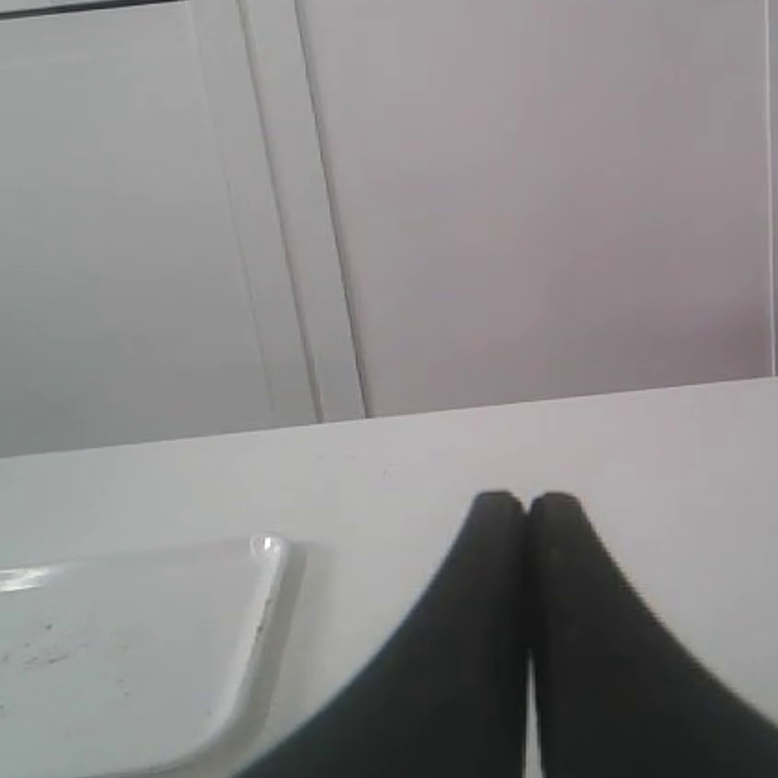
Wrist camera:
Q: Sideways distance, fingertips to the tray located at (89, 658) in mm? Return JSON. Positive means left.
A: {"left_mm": 211}
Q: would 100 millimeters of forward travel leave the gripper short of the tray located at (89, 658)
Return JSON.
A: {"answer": true}
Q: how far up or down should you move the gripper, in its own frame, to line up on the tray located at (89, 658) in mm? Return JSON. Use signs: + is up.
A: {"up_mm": -252}
